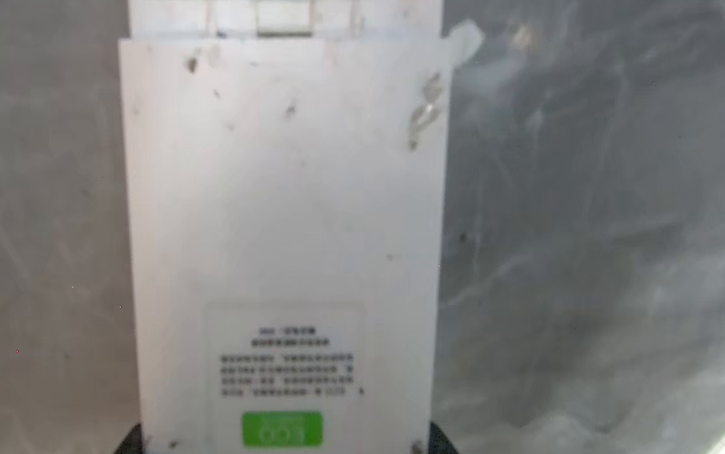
**Question:** Which is closest to the camera between the spot at pixel 225,427 and the spot at pixel 574,274?
**Answer:** the spot at pixel 225,427

**Question:** Which is closest to the camera between the spot at pixel 496,70 and the spot at pixel 210,338?
**Answer:** the spot at pixel 210,338

**Question:** What depth does the camera see the spot at pixel 38,247 at? Spell it out.
**Answer:** eighty-six millimetres

**Question:** the depth at the spot at pixel 625,27? Spell it out.
**Answer:** one hundred one millimetres

**Question:** From the camera, how far is the spot at pixel 37,282? Spell it out.
**Answer:** eighty-eight millimetres

**Question:** Determine the distance from the spot at pixel 625,27 to the spot at pixel 210,338. Spell it out.
**Answer:** one hundred three millimetres

